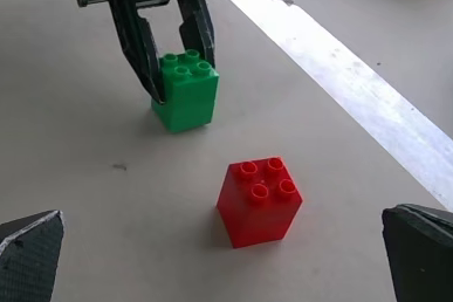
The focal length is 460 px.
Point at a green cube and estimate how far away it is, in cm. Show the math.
Pixel: (190, 77)
Edge pixels: (178, 131), (194, 50)
Apparent span = sqrt((194 - 178)^2 + (131 - 50)^2) = 83 px
Actual span: about 5.0 cm
Depth = focal length * actual span / apparent span = 460 * 5.0 / 83 = 27.7 cm
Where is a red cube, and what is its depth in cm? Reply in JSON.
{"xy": [260, 200], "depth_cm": 22.0}
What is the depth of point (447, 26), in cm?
42.5
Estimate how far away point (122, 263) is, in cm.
23.1
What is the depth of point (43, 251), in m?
0.090
